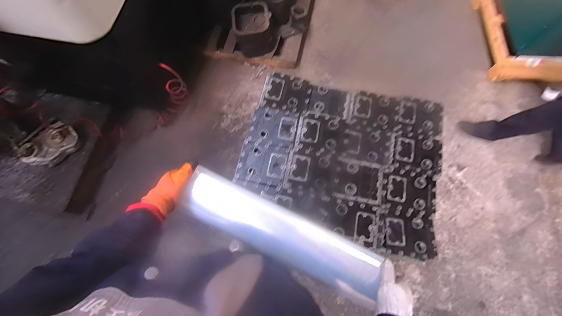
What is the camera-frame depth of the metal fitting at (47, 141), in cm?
140.7
